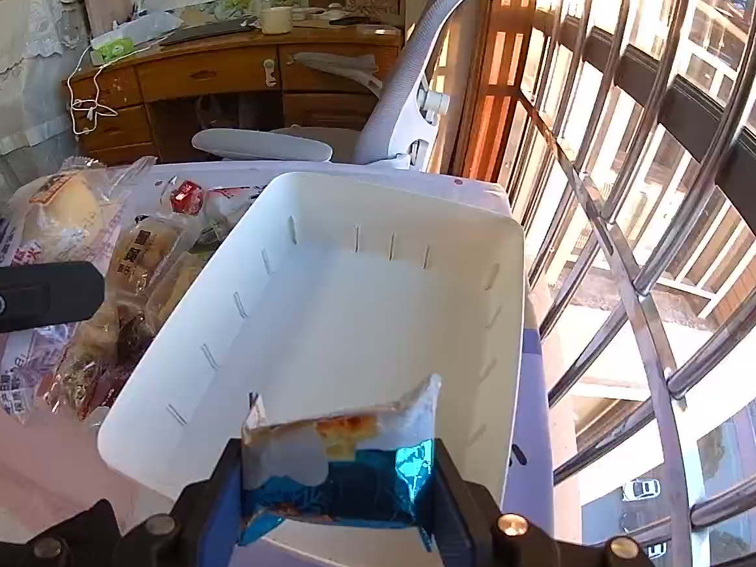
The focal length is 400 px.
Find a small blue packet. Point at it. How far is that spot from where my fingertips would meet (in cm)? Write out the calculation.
Where the fingertips would meet: at (337, 452), depth ≈ 12.9 cm
Small blue packet: at (356, 466), depth ≈ 9.8 cm
Forward = object depth - fingertip depth = 9.8 - 12.9 = -3.1 cm
Right of the fingertips ≈ 0.5 cm
Down from the fingertips ≈ -0.5 cm
Straight-line distance = √(forward² + right² + down²) = √((-3.1)² + 0.5² + (-0.5)²) = 3.2 cm
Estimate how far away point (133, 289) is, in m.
0.368
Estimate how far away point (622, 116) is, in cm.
33.2
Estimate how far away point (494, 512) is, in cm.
8.1
